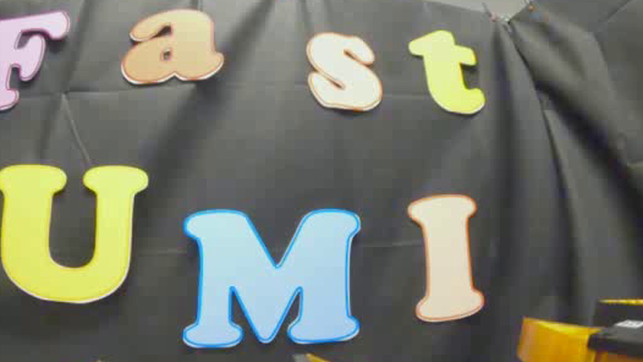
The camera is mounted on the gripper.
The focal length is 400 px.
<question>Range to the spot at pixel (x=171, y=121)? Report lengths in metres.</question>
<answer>0.816 metres</answer>
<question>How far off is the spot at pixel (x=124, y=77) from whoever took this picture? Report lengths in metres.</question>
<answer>0.828 metres</answer>
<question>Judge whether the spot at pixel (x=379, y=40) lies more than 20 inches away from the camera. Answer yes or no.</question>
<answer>yes</answer>
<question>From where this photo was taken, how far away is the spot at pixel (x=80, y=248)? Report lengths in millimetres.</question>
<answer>693 millimetres</answer>
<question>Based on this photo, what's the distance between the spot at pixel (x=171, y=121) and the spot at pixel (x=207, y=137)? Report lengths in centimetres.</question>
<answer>9.4 centimetres</answer>
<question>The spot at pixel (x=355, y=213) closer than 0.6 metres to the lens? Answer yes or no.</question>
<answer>no</answer>
